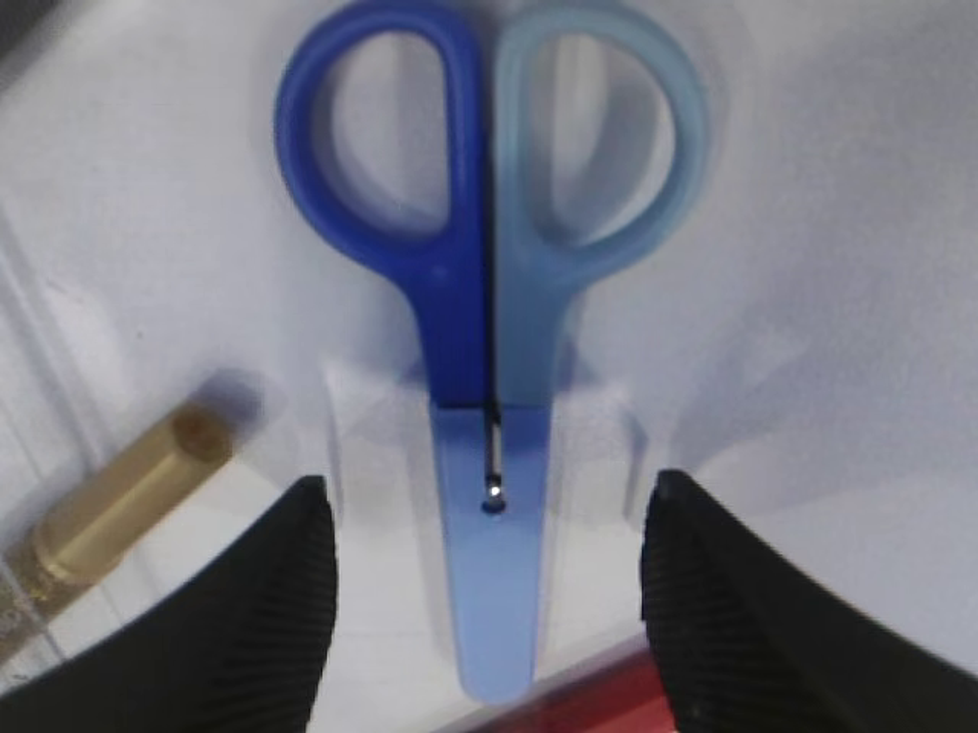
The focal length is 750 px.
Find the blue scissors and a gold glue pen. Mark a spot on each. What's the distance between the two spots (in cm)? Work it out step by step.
Blue scissors: pixel (491, 304), depth ≈ 10.4 cm
Gold glue pen: pixel (72, 548), depth ≈ 11.6 cm
Difference across the image ≈ 7.4 cm
Depth difference = 11.6 − 10.4 = 1.2 cm
Straight-line distance = √(difference across the image² + depth difference²) = √(7.4² + 1.2²) = 7.5 cm
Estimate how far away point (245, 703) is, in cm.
7.9
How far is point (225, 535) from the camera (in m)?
0.131
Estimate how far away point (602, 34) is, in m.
0.090
